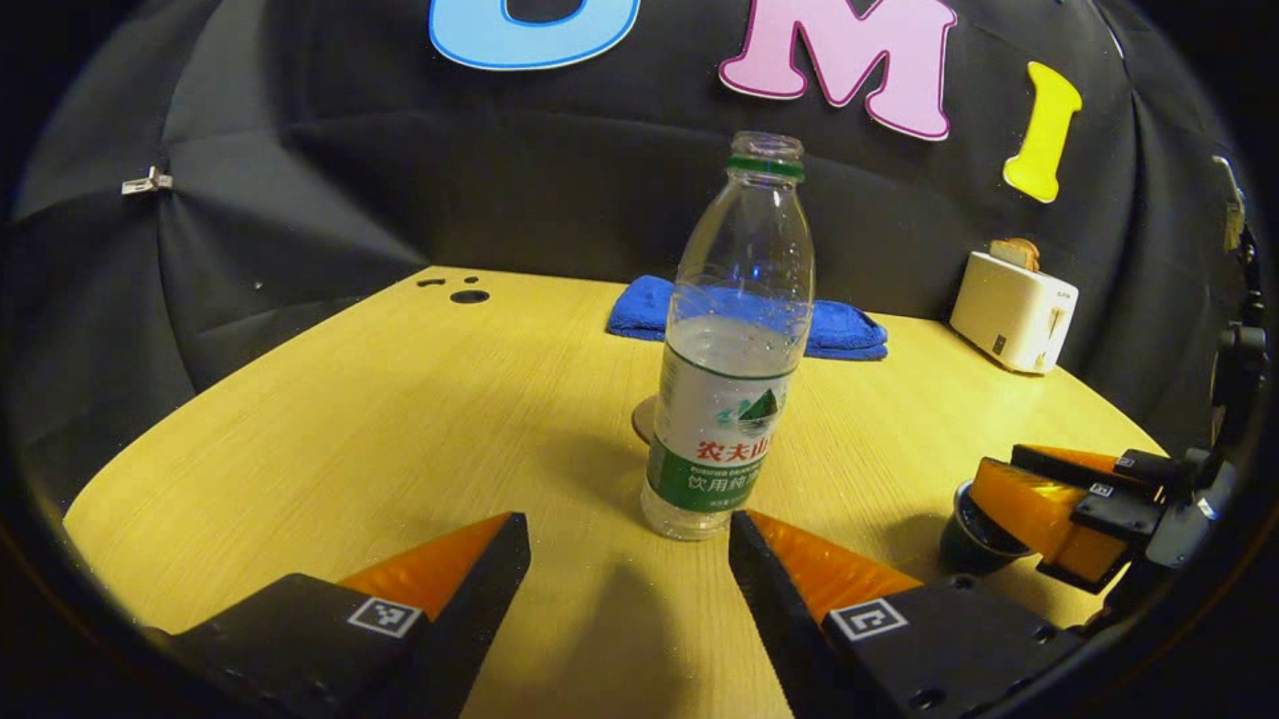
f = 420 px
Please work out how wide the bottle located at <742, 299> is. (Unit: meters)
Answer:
0.056m.
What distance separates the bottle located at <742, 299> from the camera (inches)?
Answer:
5.9in.
